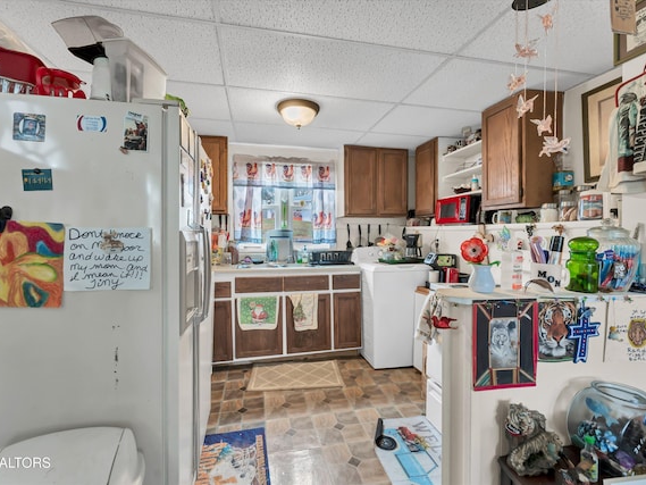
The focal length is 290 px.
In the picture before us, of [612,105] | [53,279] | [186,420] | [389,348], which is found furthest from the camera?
[389,348]

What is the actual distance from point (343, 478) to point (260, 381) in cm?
124

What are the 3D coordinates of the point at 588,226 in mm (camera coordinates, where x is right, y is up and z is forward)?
(1599, 96, 1822)

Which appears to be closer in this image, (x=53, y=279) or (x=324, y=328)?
(x=53, y=279)

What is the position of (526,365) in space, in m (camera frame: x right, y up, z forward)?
(0.65, -0.39, 0.96)

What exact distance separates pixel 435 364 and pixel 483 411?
1.10 meters

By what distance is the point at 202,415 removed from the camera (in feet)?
5.41

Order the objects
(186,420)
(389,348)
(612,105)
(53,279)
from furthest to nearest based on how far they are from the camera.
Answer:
(389,348) > (612,105) > (186,420) > (53,279)

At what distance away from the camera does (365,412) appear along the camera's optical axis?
2156 millimetres

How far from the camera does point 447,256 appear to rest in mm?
3006

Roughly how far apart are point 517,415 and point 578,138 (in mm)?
2182

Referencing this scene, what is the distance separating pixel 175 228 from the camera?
100 cm

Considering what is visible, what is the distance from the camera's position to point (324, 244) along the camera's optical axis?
3.71 metres

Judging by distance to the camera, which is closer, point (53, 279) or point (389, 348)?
point (53, 279)

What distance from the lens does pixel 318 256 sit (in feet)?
11.4

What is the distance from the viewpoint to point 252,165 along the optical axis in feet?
11.4

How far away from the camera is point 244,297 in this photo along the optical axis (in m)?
2.82

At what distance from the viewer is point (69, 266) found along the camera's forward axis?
912 millimetres

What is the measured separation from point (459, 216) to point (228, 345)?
8.45 ft

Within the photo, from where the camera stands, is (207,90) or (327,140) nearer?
(207,90)

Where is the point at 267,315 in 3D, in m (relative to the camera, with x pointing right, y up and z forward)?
(-0.56, -0.72, 2.85)

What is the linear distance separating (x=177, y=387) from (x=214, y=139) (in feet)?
8.98

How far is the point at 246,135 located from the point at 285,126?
53 cm
